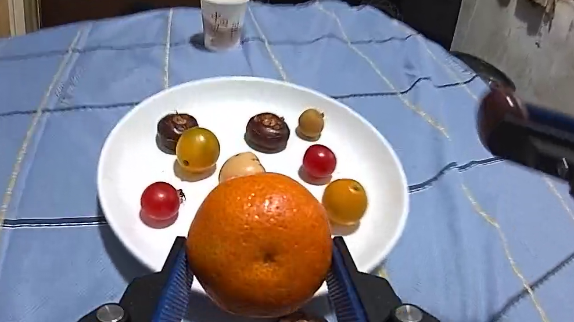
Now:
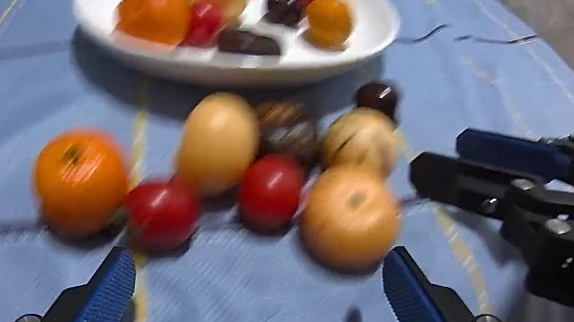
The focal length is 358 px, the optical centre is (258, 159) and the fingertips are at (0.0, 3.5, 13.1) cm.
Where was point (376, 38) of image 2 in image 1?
[389, 227]
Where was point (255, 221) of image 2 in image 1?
out of view
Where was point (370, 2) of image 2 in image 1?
[382, 163]
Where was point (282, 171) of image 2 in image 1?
out of view
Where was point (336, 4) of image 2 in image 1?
[351, 190]
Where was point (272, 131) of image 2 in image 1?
out of view
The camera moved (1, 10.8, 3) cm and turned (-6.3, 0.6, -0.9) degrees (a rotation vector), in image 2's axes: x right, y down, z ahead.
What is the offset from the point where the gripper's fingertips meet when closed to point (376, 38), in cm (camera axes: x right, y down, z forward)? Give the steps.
Same point in image 1: (389, 227)
Lens distortion: too large to triangulate
Estimated depth ≈ 24.9 cm
Right of the camera ≈ 9.0 cm
Down from the camera ≈ -9.1 cm
From the fingertips = (right, down, depth) − fingertips = (9.0, -9.1, 24.9) − (0.0, 3.5, 13.1) = (9.0, -12.6, 11.8) cm
Is that point where the fingertips would close? no
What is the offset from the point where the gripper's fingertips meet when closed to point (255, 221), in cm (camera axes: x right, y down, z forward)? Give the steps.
Same point in image 1: out of view, so can't triangulate
Estimated depth ≈ 15.3 cm
Right of the camera = (x − centre x) × depth ÷ focal length = (255 − 258) × 15.3 ÷ 358 = -0.1 cm
Down from the camera = (y − centre y) × depth ÷ focal length = (221 − 159) × 15.3 ÷ 358 = 2.6 cm
From the fingertips = (right, down, depth) − fingertips = (-0.1, 2.6, 15.3) − (0.0, 3.5, 13.1) = (-0.1, -0.9, 2.2) cm
Is that point where the fingertips would close? no
